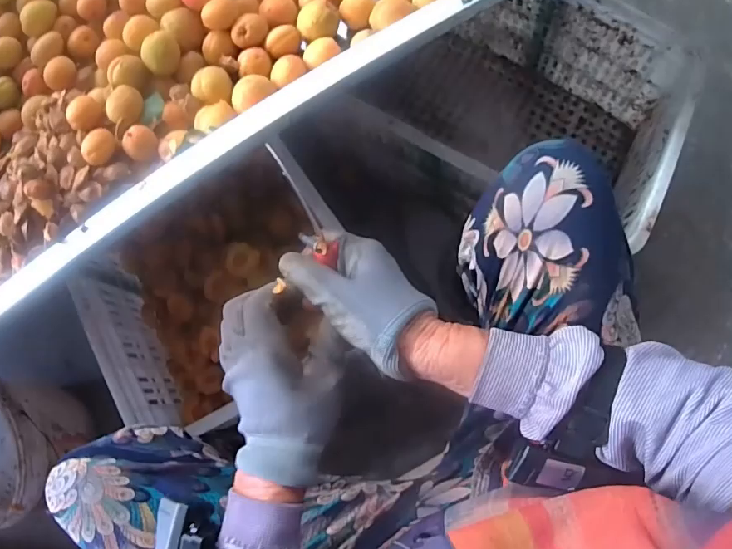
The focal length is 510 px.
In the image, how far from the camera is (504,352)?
12.36 inches

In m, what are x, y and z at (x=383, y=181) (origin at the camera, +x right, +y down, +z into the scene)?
(0.029, -0.145, 0.796)

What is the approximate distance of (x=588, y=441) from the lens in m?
0.294

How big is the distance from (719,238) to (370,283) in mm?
812

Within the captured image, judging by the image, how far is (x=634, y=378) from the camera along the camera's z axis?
279 millimetres

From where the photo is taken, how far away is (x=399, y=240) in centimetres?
82.0

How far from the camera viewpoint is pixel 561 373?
29.8cm

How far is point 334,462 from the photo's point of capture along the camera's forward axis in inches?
30.88

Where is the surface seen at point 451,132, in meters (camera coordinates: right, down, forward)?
(0.152, -0.246, 0.863)

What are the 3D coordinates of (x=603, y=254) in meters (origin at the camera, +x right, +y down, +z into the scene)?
(0.184, -0.011, 0.366)

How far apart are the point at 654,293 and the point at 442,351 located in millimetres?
683

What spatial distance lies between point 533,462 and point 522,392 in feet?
0.184

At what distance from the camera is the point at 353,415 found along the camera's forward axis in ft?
2.709

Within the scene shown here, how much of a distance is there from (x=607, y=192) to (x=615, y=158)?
0.537 m

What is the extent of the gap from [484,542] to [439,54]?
2.718 feet

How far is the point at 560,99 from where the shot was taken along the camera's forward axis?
0.850 metres

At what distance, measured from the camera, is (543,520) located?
0.871 feet
